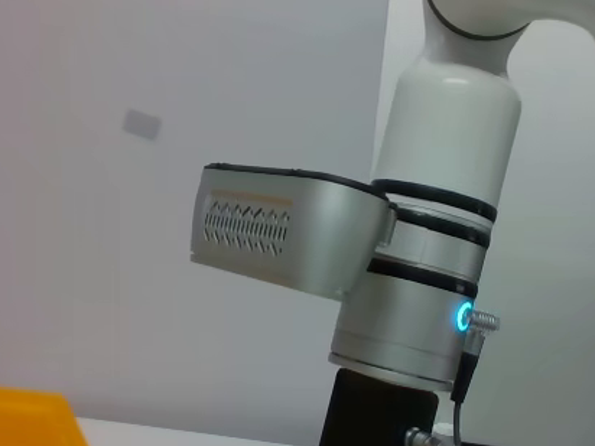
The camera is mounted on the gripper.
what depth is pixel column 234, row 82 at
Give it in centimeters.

About 76.7 centimeters

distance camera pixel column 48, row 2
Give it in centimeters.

About 77.4 centimeters

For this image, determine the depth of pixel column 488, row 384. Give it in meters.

About 2.801 meters

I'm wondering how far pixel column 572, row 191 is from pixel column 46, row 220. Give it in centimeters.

About 216.1 centimeters

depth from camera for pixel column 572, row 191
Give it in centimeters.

About 267.5 centimeters

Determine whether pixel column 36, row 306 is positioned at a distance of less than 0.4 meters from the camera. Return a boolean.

False

